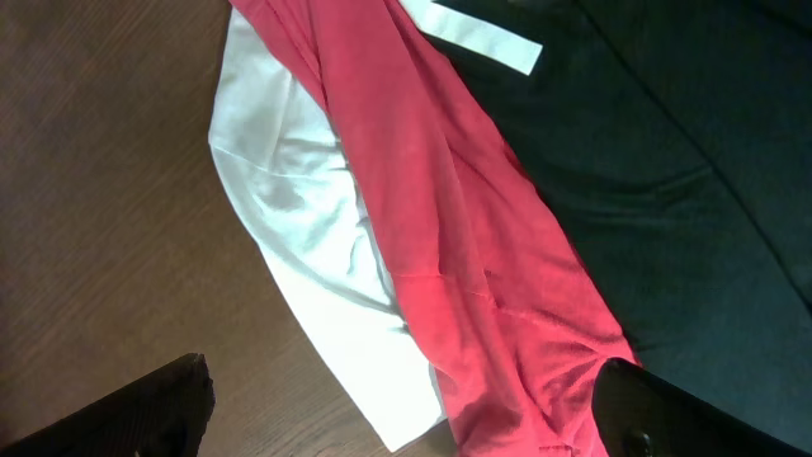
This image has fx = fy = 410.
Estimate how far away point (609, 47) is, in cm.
19.8
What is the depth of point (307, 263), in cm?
24.3
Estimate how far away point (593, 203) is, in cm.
21.0
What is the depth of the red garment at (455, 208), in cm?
21.8
